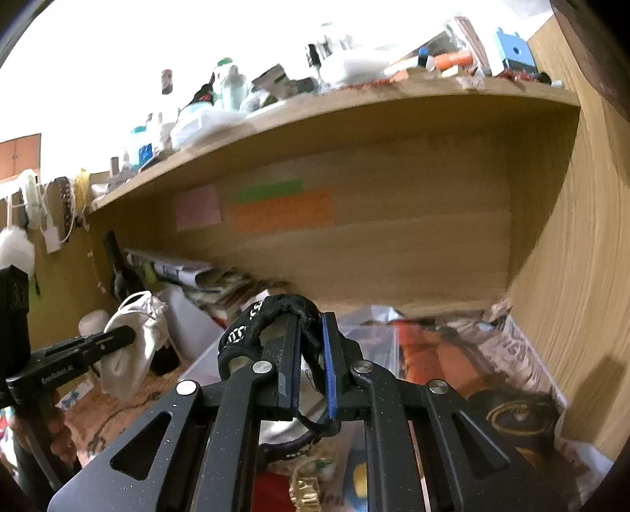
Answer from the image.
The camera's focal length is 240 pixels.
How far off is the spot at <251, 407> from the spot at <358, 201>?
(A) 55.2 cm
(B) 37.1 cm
B
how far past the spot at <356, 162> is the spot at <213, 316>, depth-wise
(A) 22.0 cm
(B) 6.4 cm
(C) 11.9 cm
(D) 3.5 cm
B
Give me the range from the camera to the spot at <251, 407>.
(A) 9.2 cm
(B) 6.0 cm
B
